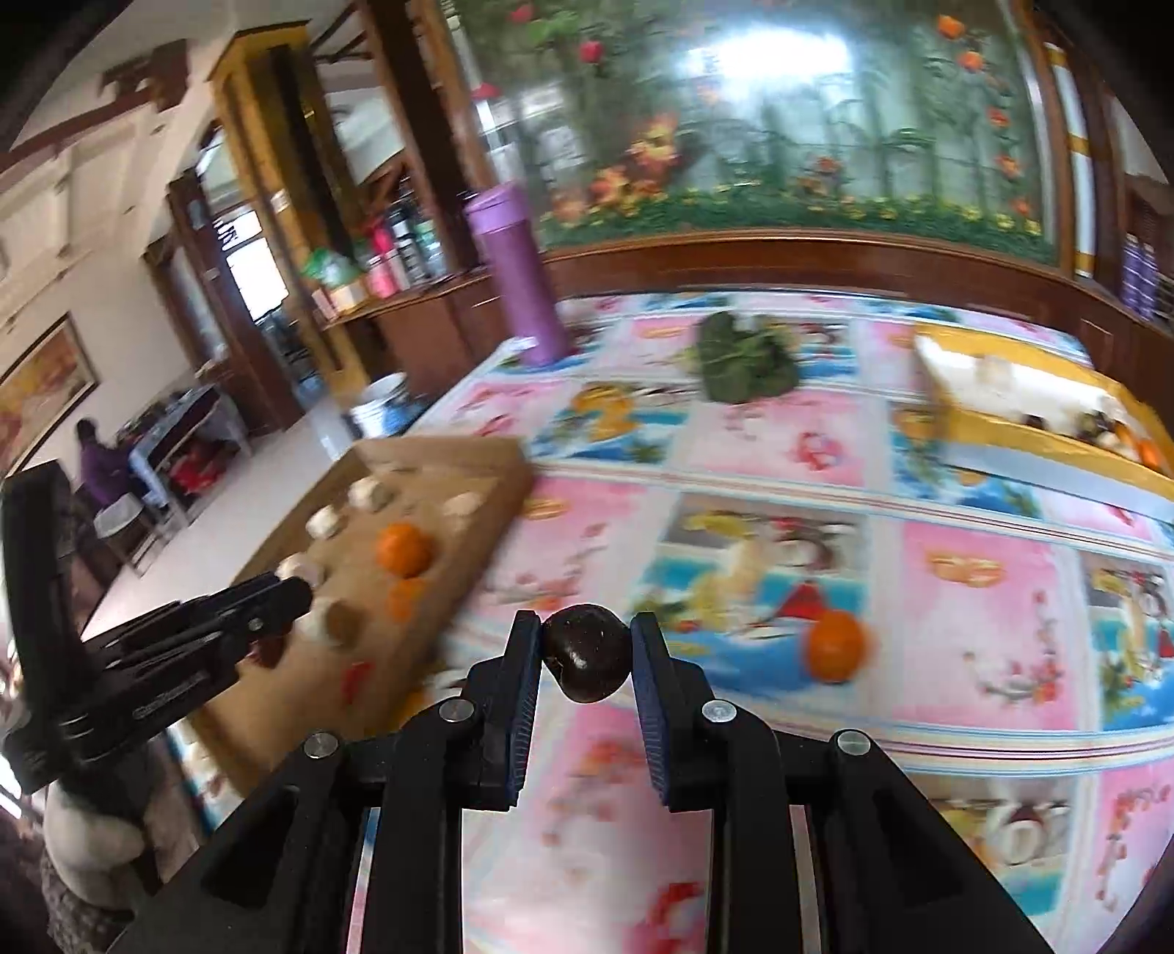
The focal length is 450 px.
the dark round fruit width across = 23 mm
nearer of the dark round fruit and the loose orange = the dark round fruit
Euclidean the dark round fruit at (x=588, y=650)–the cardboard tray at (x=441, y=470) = 305 mm
